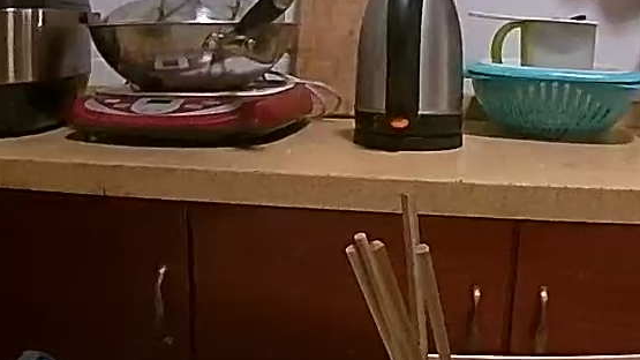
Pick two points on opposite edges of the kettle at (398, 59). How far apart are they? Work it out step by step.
Physical span ≈ 14.1 cm
Opposite edges: (358, 59), (462, 59)
Apparent span = 462 - 358 = 104 px
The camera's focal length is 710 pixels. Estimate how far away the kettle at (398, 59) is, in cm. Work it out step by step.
Depth = focal length · physical span / apparent span = 710 · 14.1 / 104 = 96.3 cm
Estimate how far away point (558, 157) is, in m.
0.91
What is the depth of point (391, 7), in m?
0.86
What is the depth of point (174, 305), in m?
0.82
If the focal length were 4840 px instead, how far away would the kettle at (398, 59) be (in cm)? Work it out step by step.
Depth = focal length · physical span / apparent span = 4840 · 14.1 / 104 = 656.2 cm
